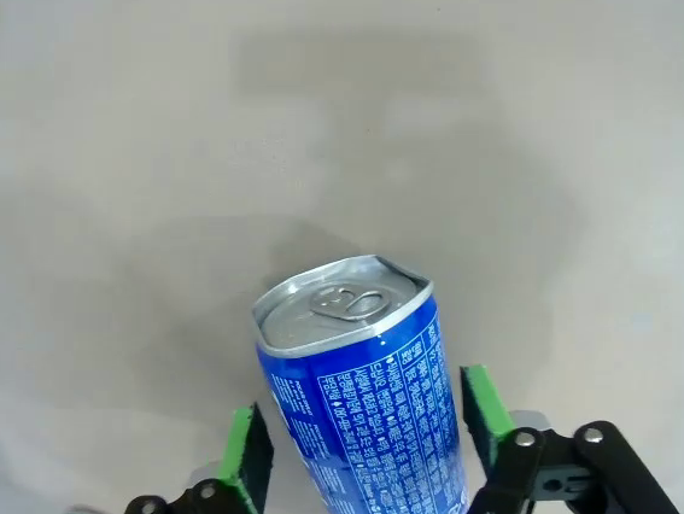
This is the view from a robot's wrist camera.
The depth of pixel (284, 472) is 180 mm.
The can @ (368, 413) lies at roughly 114 mm from the camera.
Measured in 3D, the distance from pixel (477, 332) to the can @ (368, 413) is 67 mm.
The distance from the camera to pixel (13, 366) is 153 mm.
